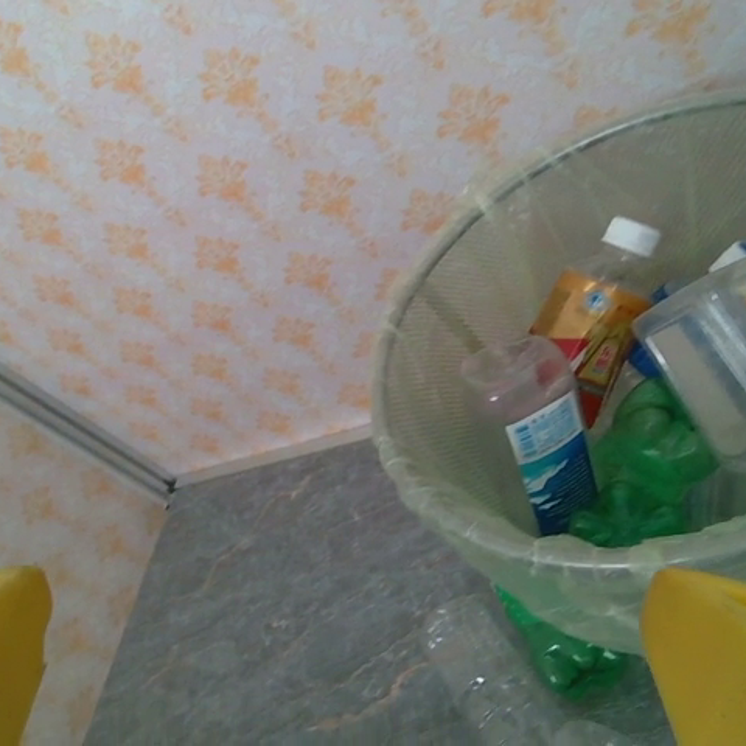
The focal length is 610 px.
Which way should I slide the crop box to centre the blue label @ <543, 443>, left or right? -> Right
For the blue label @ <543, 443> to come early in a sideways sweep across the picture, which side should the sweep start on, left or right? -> Right
